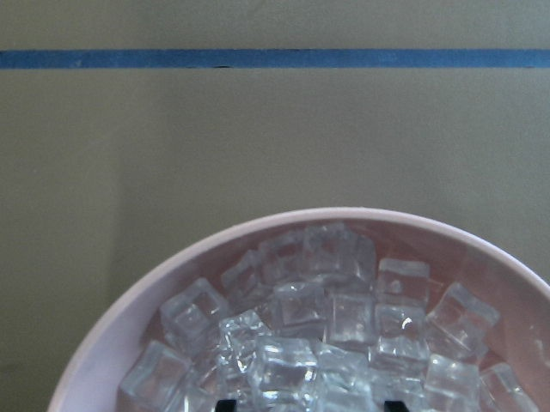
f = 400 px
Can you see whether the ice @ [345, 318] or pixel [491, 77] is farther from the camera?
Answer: pixel [491, 77]
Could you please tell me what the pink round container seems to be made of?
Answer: Probably plastic
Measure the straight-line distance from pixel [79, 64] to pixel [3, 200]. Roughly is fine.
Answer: roughly 9 centimetres
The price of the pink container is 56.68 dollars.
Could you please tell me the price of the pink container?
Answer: 56.68 dollars
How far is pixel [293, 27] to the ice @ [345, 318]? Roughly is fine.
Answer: roughly 15 centimetres
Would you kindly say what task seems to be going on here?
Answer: The gripper seems to be reaching into a pink bowl, perhaps to pick up or scoop some of the clear cubes.
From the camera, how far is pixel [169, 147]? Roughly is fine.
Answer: roughly 22 centimetres
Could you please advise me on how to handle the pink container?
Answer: Please hold it steady and keep it level so that its contents don't spill out.
